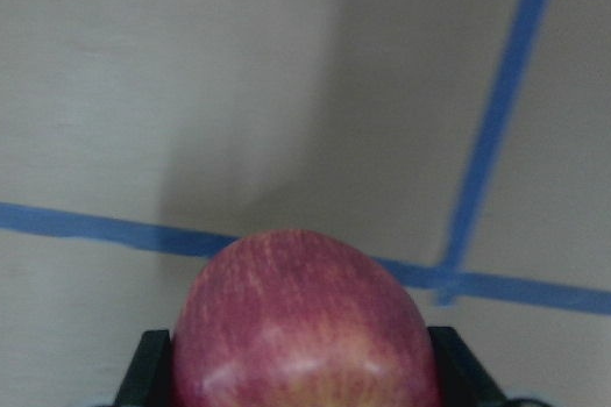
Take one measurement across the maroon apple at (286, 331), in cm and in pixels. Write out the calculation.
True size ≈ 6.5 cm
Opposite edges: (175, 331), (426, 331)
Size in the image = 426 - 175 = 251 px
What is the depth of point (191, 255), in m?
0.21
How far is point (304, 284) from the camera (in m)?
0.13
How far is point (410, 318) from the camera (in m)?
0.14
